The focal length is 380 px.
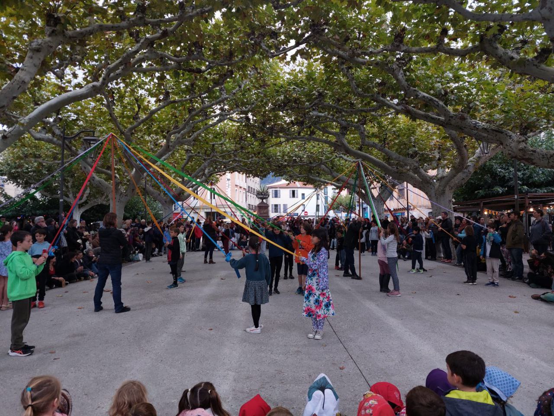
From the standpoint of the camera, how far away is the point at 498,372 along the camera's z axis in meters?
2.91

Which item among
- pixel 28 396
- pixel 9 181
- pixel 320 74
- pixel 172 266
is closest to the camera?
pixel 28 396

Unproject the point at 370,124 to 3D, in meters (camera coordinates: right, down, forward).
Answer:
(5.05, -4.51, 20.61)

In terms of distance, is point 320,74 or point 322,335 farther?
point 320,74

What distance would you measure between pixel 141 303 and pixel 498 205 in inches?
735

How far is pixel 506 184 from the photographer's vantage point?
25.9m

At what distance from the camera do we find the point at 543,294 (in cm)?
859

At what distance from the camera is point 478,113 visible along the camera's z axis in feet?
49.4

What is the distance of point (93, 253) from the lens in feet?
42.5

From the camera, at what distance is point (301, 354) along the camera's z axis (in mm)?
5266

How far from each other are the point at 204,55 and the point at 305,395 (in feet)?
35.4

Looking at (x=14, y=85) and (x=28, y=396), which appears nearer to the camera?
(x=28, y=396)

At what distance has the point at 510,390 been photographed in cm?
280

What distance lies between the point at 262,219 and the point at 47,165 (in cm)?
2799

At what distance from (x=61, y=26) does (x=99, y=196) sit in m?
31.4

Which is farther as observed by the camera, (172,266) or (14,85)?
(172,266)

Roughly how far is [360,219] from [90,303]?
7.61 meters

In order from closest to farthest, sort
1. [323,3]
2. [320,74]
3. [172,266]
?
[323,3] → [172,266] → [320,74]

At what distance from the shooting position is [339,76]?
42.2 ft

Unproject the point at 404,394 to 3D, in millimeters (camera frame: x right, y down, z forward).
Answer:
(1340, 1965, 4012)

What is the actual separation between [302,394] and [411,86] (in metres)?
8.92

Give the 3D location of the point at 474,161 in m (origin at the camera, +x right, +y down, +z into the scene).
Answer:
(7.77, -1.82, 14.99)

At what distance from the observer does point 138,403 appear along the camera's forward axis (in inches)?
97.4
